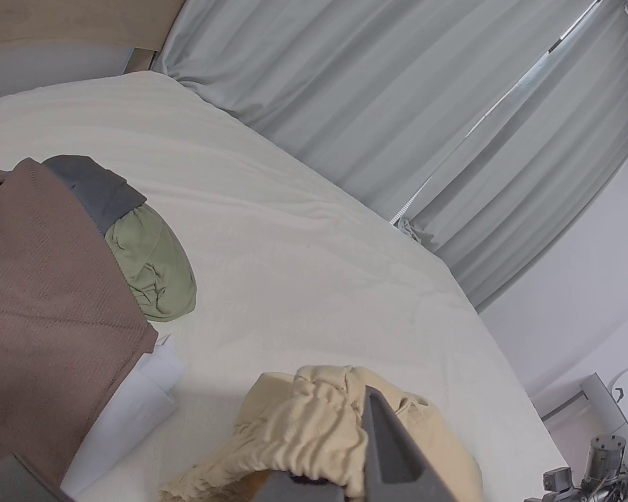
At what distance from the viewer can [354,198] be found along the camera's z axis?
124.5cm

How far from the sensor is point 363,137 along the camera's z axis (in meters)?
1.096

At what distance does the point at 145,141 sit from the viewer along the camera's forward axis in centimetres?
44.5

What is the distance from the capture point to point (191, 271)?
0.285 m

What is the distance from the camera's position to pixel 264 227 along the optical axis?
1.620 ft

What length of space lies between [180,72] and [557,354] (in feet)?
9.844

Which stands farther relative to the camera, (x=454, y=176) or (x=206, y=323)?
(x=454, y=176)

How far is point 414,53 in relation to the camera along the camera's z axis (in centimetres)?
84.9

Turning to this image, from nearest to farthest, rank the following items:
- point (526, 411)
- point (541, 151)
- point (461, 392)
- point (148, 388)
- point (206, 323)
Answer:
point (148, 388), point (206, 323), point (461, 392), point (526, 411), point (541, 151)

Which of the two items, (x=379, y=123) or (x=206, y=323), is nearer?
(x=206, y=323)

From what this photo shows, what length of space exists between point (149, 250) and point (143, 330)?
0.092 m

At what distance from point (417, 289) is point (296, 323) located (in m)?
0.572

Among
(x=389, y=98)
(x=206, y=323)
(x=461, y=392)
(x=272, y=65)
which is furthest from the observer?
(x=389, y=98)

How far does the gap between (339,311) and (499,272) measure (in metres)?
1.866

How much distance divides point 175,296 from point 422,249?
1426 millimetres

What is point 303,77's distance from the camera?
3.084 feet

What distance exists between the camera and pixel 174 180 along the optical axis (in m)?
0.421

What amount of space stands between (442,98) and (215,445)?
1.386 m

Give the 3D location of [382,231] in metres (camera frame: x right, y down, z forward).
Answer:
(0.313, -0.091, 1.094)

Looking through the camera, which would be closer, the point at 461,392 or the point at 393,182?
the point at 461,392

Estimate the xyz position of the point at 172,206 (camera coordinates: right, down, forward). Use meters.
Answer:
(-0.229, -0.071, 0.370)

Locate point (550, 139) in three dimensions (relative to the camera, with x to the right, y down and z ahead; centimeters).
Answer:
(144.0, -72.9, 102.6)

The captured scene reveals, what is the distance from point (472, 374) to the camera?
0.561 m
